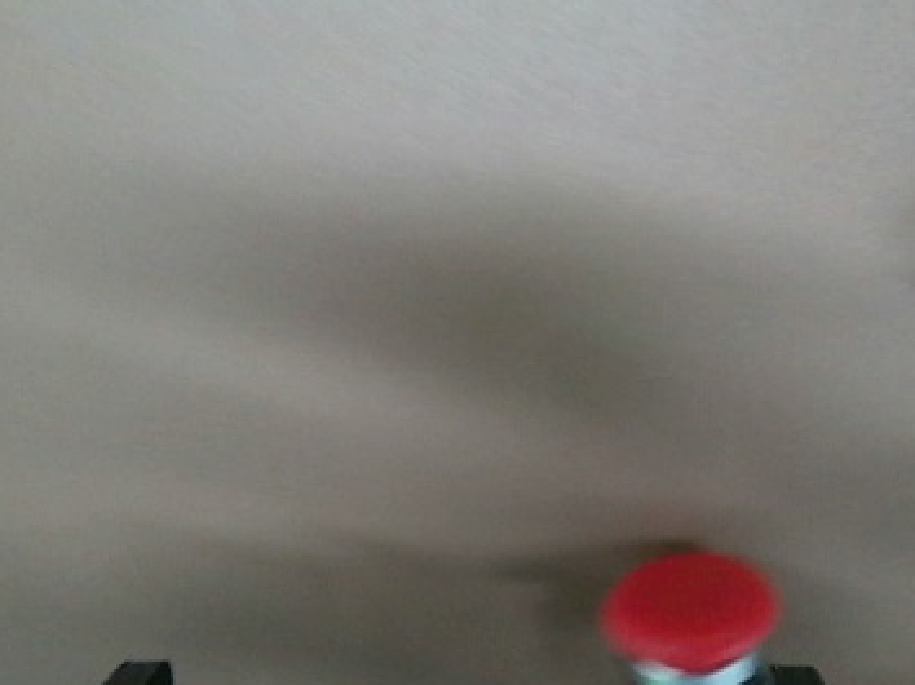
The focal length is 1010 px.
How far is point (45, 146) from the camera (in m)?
0.218
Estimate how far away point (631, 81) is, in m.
0.219
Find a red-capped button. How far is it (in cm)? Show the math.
Pixel: (701, 608)
Endpoints: (600, 613), (776, 613)
Apparent size = 776 - 600 = 176 px
True size ≈ 3.9 cm
Depth = focal length · true size / apparent size = 1010 · 3.9 / 176 = 22.4 cm
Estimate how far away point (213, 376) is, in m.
0.230
